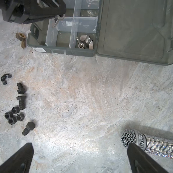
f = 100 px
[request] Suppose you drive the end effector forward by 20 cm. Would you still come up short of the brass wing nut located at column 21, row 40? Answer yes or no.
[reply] yes
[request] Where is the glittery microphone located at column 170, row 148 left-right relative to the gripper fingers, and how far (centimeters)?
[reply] right by 20.6 cm
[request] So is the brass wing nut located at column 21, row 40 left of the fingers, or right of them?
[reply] left
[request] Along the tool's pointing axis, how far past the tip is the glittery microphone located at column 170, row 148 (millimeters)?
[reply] 78 mm
